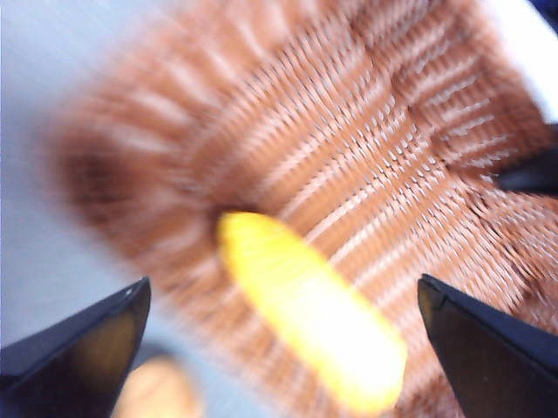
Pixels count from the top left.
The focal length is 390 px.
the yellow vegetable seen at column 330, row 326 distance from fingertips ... 4.7 in
